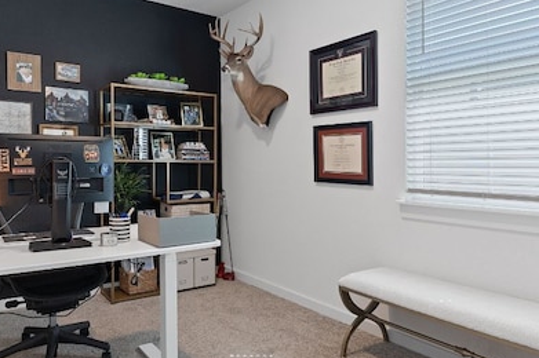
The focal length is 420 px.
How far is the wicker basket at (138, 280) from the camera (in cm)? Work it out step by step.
Edge pixels: (119, 281), (157, 281)
Actual size ~ 33.8 cm
Size in pixels = 157 - 119 = 38 px
Distance = focal length * actual size / size in pixels = 420 * 33.8 / 38 = 373.6 cm
